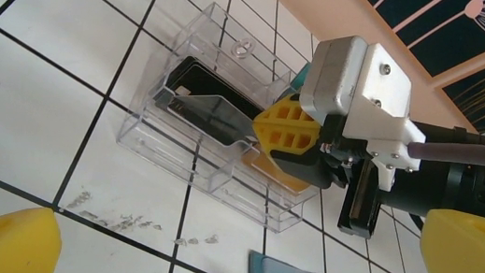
* **the black card at (x=205, y=104) ahead of fingertips along the gripper's axis:** 0.205 metres
* **end effector lateral offset to the box at (x=164, y=136):** Left 0.067 metres
* **fingertips to the box at (x=164, y=136) along approach axis:** 0.211 metres
* **the black card at (x=205, y=104) lateral offset from jaws:** Left 0.028 metres
